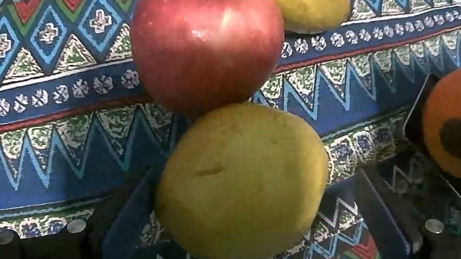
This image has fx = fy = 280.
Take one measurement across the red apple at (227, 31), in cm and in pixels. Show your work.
True span ≈ 6.7 cm
Edge pixels: (135, 64), (281, 13)
Span in the image = √((281 - 135)² + (64 - 13)²) = 155 px
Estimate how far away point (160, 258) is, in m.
0.123
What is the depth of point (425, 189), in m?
0.174
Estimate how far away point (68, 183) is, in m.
0.121
